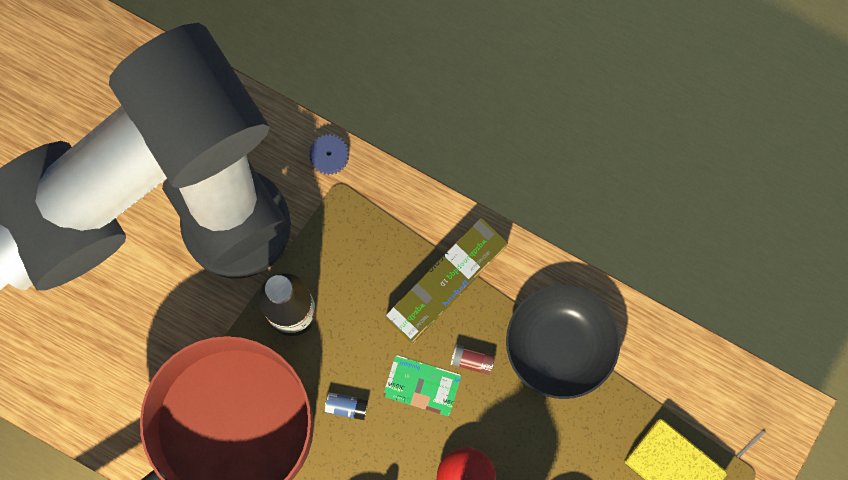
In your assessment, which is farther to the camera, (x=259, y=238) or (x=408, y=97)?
(x=408, y=97)

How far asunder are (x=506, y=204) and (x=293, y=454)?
92.1 centimetres

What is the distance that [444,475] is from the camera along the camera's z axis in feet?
6.749

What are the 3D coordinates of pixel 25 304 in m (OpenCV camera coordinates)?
(-0.499, 0.081, 2.146)

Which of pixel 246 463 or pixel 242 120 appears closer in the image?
pixel 242 120

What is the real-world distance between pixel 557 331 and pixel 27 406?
0.665 m

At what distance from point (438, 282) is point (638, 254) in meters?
0.866

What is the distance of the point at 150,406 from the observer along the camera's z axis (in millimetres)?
2047

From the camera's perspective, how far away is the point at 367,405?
6.938ft

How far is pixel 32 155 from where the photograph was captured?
1684 millimetres

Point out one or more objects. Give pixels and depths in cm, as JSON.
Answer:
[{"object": "card", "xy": [422, 385], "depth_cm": 212.9}, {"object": "bottle", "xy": [288, 304], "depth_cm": 195.5}]

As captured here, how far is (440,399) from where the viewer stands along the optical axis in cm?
212.7

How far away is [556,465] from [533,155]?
3.019ft

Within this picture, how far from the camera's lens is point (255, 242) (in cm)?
201.9

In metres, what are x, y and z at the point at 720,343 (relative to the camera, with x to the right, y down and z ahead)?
(0.371, 0.129, 2.144)

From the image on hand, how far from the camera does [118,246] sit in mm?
1744

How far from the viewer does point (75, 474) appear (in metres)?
2.843

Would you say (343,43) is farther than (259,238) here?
Yes
